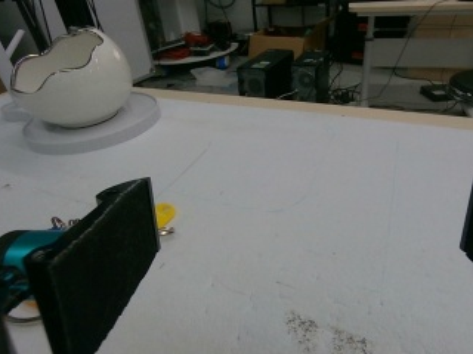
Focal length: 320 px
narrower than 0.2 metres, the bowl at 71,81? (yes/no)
Yes.
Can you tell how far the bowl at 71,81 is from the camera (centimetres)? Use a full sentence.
The range from the camera to the bowl at 71,81 is 34.6 centimetres.
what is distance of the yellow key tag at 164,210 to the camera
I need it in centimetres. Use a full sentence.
The yellow key tag at 164,210 sits 27.3 centimetres from the camera.
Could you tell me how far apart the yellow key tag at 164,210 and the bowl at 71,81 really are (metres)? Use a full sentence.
In the real scene, the yellow key tag at 164,210 and the bowl at 71,81 are separated by 0.197 metres, point to point.
